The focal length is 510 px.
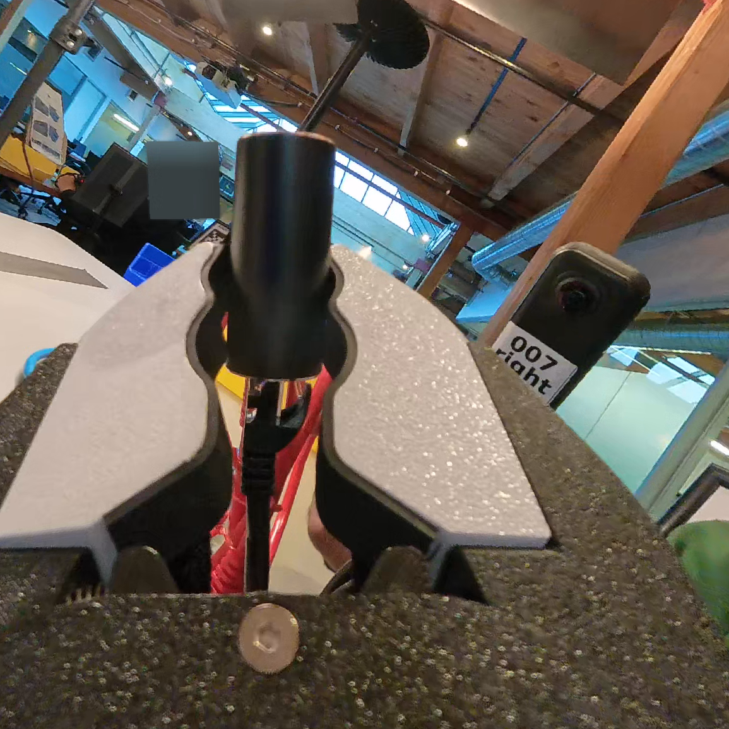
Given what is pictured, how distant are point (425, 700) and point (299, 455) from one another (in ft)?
0.446

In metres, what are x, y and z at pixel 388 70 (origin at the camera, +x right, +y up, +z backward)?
(0.214, 2.825, -4.609)

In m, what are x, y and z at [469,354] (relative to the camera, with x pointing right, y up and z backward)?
(0.018, 0.003, -0.097)

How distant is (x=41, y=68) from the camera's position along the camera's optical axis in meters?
0.570

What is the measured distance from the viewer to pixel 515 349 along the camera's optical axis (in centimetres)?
29.1

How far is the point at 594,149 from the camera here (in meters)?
4.310

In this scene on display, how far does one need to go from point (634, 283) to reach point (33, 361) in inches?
13.46

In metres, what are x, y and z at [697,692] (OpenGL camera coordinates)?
(0.031, -0.031, -0.061)

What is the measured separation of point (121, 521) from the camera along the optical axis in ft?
0.207

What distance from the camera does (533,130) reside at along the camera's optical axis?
4589 mm

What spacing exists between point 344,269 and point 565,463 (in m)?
0.058

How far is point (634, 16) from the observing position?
2069mm

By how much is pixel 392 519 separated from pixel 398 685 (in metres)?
0.021

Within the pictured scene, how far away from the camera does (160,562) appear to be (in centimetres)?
6.0

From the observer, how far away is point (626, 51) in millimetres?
2085

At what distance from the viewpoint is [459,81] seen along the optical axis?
4357 mm
